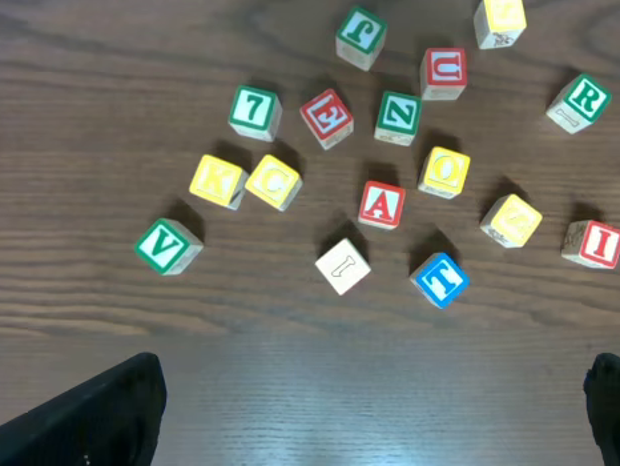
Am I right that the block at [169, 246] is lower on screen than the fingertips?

No.

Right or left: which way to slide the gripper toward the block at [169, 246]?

Left.

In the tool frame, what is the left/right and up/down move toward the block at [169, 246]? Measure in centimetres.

Left 14.3 centimetres, down 7.5 centimetres.

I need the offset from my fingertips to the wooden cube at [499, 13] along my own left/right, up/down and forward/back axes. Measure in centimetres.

Right 9.9 centimetres, up 7.3 centimetres, forward 30.1 centimetres.

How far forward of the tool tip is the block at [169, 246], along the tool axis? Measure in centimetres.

Approximately 19.6 centimetres.

